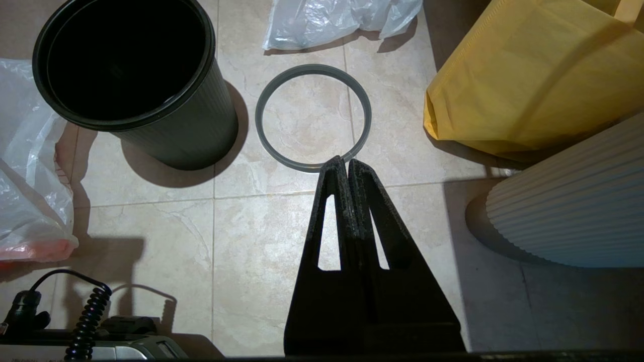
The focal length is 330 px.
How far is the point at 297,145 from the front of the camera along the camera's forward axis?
711mm

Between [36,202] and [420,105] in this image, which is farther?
[420,105]

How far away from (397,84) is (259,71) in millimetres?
323

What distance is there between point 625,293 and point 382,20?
0.755 m

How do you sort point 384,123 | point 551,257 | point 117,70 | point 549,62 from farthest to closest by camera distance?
point 384,123, point 117,70, point 551,257, point 549,62

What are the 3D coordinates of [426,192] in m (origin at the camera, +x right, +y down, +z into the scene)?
(0.218, 0.022, 0.682)

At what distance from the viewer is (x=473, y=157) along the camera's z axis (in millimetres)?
705

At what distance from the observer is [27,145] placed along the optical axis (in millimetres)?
558

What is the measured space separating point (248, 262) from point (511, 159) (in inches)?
23.27

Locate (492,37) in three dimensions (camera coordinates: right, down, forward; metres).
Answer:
(0.249, -0.213, 0.473)

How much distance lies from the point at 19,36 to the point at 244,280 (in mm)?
818

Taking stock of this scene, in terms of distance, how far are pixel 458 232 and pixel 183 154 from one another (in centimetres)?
55.8

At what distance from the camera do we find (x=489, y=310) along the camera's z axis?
0.621m

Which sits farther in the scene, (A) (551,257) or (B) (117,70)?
(B) (117,70)

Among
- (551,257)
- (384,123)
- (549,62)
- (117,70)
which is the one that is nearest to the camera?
(549,62)

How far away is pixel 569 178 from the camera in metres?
0.407

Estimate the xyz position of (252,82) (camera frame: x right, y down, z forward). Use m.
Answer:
(-0.165, -0.232, 0.749)

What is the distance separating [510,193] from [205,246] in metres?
0.565

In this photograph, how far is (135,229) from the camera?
65.6 cm

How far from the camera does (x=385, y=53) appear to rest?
76.9 cm

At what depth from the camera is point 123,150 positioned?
0.704 metres

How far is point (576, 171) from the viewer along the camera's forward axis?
1.297ft
